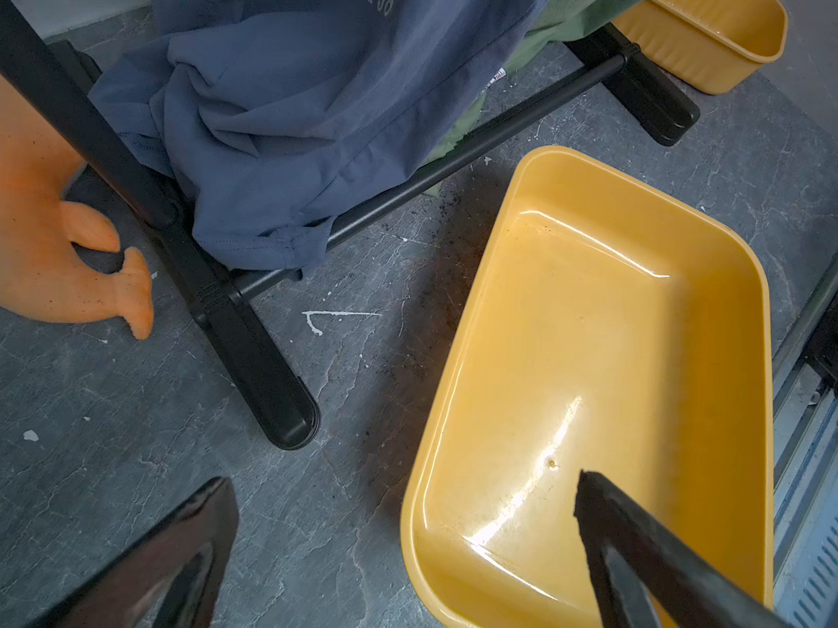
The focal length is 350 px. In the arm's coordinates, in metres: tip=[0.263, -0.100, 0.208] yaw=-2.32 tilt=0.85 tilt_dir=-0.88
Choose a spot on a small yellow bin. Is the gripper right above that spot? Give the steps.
Small yellow bin: pixel (609, 360)
Going straight down, the gripper lands at: (369, 465)
Error right in the image ~ 0.226 m
Error up in the image ~ 0.083 m
Image right, in the arm's axes = (cos(yaw), sin(yaw)) = (cos(-2.32), sin(-2.32)) = (-0.681, -0.732)
Image up, in the arm's axes = (-sin(yaw), cos(yaw)) = (0.732, -0.681)
Move = error right * image right + error up * image up = 0.226 * (-0.681, -0.732) + 0.083 * (0.732, -0.681) = (-0.093, -0.222) m
Goal = tip + move = (0.263, -0.100) + (-0.093, -0.222) = (0.170, -0.322) m
Length of the move = sqrt((-0.093)**2 + (-0.222)**2) = 0.241 m
Lined up (within 0.02 m)? 0.241 >= 0.02, so no
